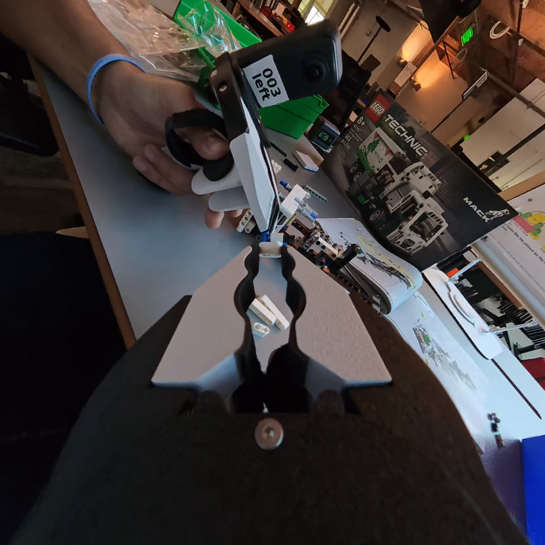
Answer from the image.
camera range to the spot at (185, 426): 0.051 m.
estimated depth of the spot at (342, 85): 1.405 m.
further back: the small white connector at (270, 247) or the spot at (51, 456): The spot at (51, 456).
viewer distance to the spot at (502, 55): 4.725 m.
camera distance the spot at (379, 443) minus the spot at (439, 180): -0.376 m.
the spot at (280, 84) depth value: 0.212 m.
